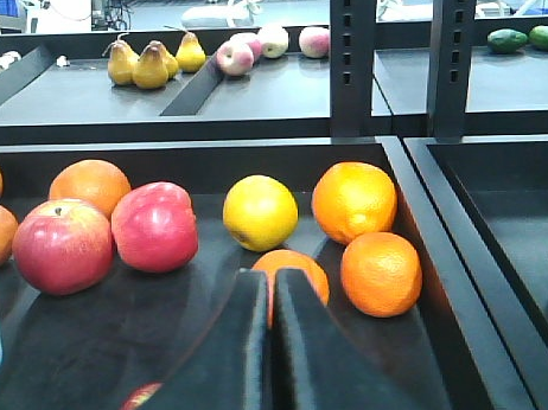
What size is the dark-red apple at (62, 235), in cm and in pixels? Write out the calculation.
Real size ≈ 9.4 cm
Edges: (62, 199), (62, 294)
Apparent size = 294 - 199 = 95 px
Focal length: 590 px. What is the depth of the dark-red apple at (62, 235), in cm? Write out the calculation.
Distance = focal length · real size / apparent size = 590 · 9.4 / 95 = 58.4 cm
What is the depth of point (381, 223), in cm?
61.7
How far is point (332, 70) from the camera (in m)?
0.76
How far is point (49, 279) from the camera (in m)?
0.56
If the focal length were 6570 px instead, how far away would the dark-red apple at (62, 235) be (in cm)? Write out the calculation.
Distance = focal length · real size / apparent size = 6570 · 9.4 / 95 = 650.1 cm
